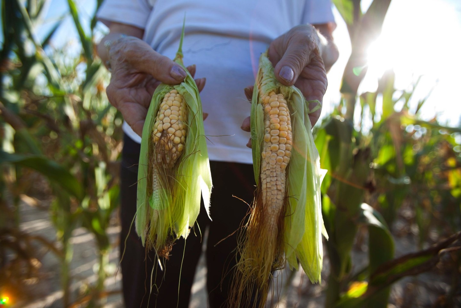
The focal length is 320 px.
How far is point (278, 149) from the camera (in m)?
0.356
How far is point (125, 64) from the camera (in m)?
0.442
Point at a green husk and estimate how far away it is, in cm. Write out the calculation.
Position in the image: (174, 180)
Edge pixels: (161, 256), (183, 27)
Size in pixels = √((183 - 161)² + (256 - 27)²) = 230 px
Actual size ≈ 28.0 cm
Distance = focal length × actual size / size in pixels = 320 × 28.0 / 230 = 39.0 cm
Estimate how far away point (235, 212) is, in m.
0.479
